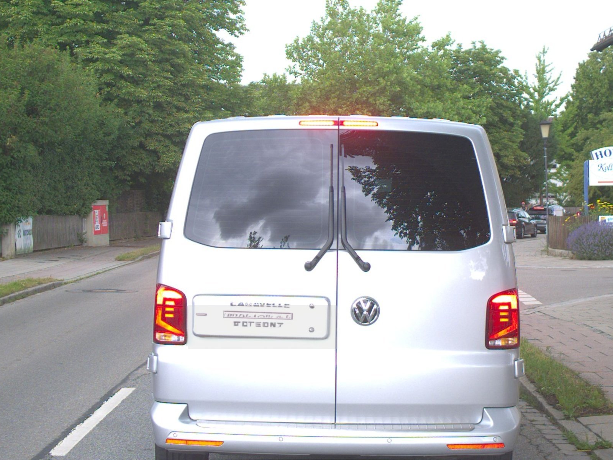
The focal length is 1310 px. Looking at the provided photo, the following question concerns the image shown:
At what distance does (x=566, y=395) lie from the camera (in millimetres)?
9950

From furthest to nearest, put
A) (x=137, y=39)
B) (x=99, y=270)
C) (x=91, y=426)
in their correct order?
(x=137, y=39), (x=99, y=270), (x=91, y=426)

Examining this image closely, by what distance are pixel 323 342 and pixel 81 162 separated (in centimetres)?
3521

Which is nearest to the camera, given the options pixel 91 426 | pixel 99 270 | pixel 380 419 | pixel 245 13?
pixel 380 419

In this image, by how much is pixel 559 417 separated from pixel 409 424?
3.83 metres

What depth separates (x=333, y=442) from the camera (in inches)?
239

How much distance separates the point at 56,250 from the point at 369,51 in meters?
44.4

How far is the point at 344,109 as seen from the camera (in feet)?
258

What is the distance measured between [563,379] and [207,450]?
500cm

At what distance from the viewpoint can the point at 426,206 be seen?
6194mm

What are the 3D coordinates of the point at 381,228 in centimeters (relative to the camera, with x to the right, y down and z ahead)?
(35, -1, 609)

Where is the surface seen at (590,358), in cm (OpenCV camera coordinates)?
(268, 121, 1241)

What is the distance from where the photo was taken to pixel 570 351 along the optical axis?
42.7 feet

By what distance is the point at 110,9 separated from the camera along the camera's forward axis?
4572cm

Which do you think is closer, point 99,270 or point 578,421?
point 578,421

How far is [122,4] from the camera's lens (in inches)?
1831

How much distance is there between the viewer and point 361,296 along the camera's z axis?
20.0ft

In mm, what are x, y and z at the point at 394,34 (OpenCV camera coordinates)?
(5276, -11688, 78971)

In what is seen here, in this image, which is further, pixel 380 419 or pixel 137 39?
pixel 137 39

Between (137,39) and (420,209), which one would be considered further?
(137,39)

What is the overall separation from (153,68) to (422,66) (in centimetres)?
3645

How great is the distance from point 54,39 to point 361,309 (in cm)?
3642

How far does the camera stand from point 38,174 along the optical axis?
3428 centimetres
